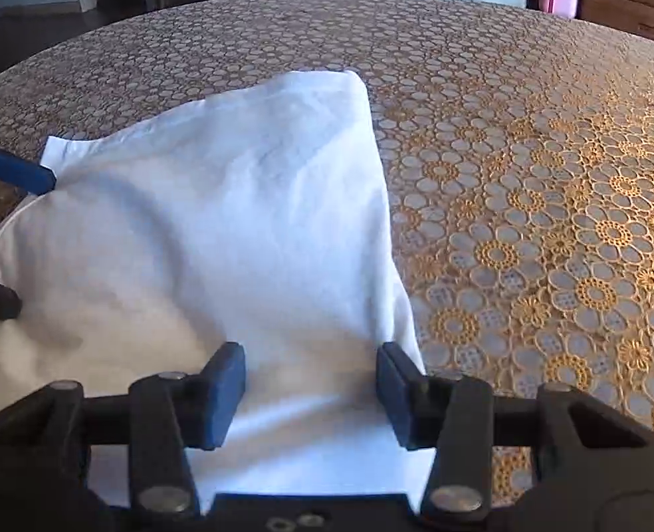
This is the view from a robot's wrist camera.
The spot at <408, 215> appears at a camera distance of 0.230 meters.
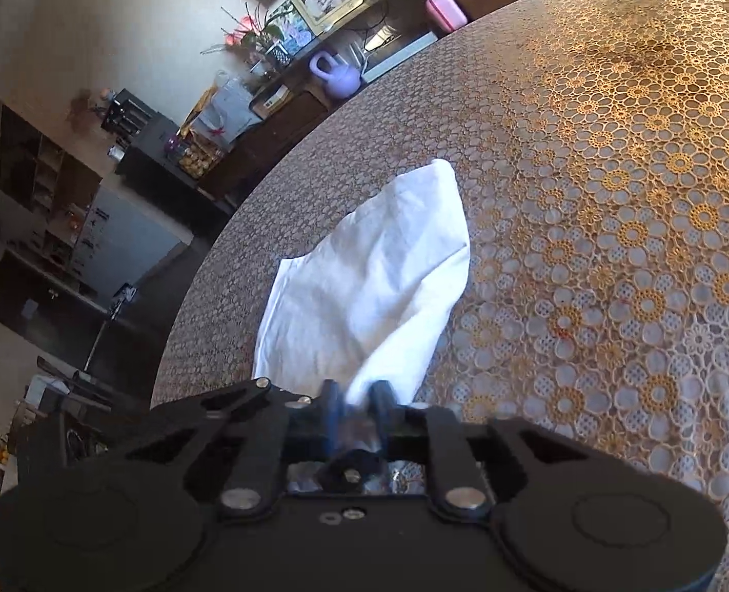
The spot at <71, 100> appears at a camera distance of 1.901 meters.
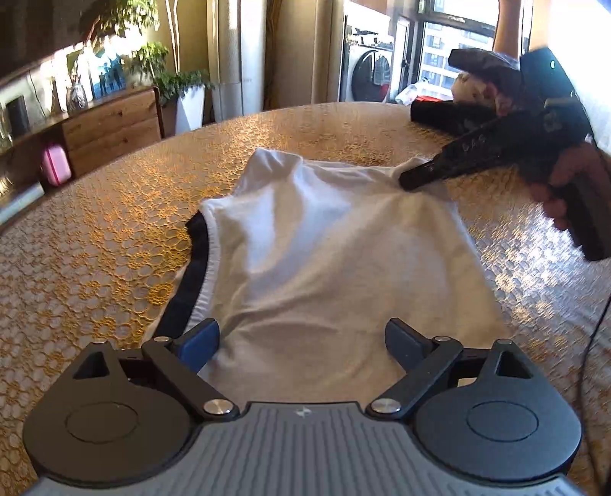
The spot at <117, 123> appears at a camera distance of 1.011 meters.
